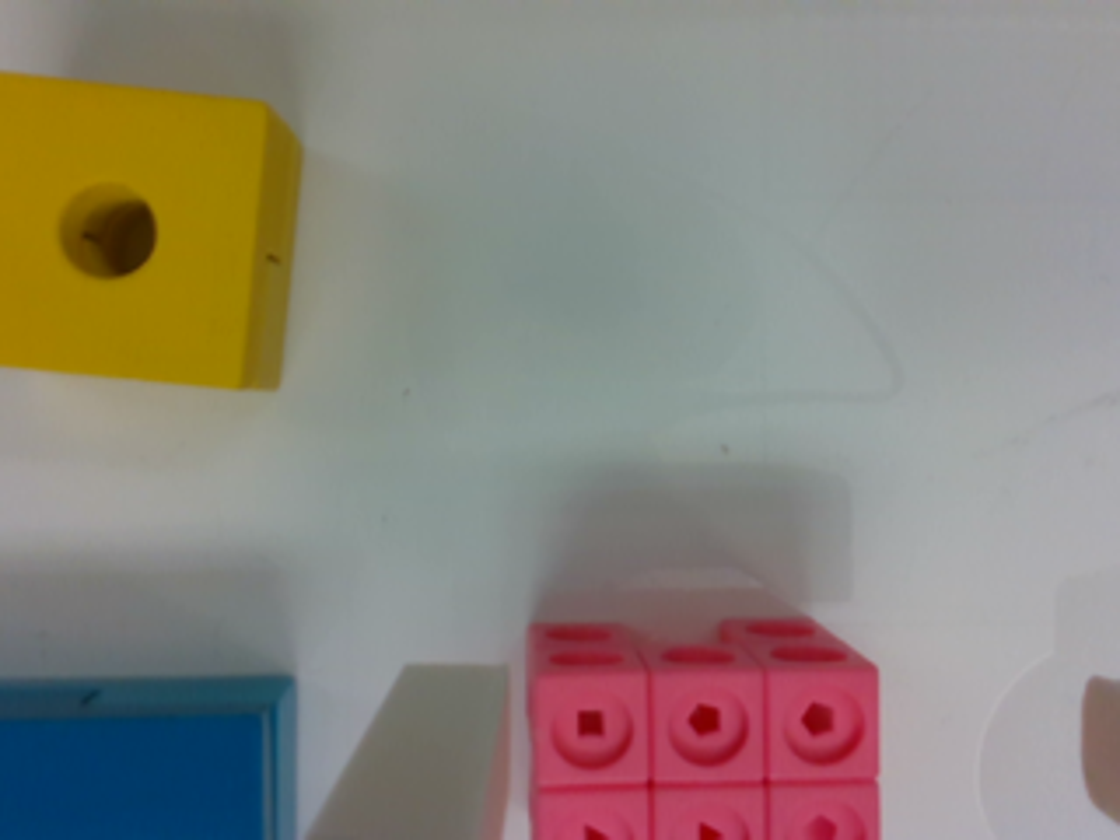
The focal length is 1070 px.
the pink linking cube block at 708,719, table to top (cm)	4.0
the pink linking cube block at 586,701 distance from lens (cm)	17.3
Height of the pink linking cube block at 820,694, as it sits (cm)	3.9
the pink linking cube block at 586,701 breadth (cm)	1.8
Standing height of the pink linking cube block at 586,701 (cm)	4.0
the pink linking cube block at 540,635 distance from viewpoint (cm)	20.4
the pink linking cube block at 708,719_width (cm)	1.8
